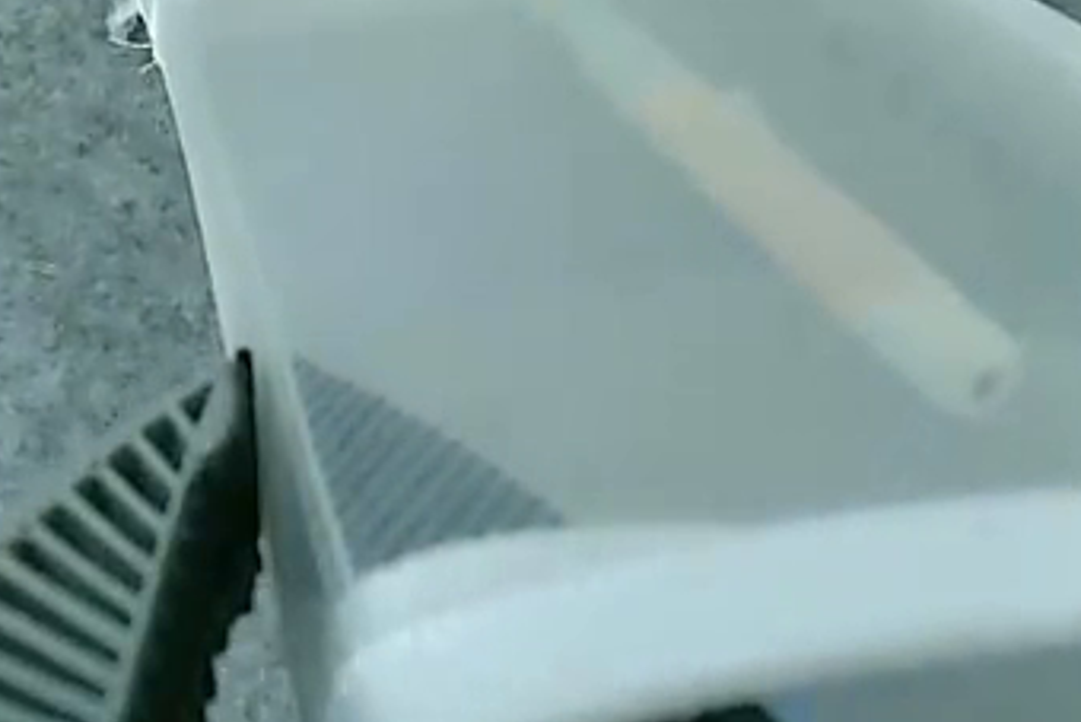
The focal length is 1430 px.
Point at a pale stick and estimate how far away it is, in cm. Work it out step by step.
Location: (793, 227)
Edge pixels: (736, 225), (800, 155)
Size in pixels = √((800 − 736)² + (225 − 155)²) = 95 px
Physical size ≈ 1.3 cm
Depth = focal length × physical size ÷ size in pixels = 1430 × 1.3 ÷ 95 = 19.6 cm
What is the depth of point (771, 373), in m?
0.182
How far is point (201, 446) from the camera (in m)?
0.095
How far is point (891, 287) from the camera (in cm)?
18.9
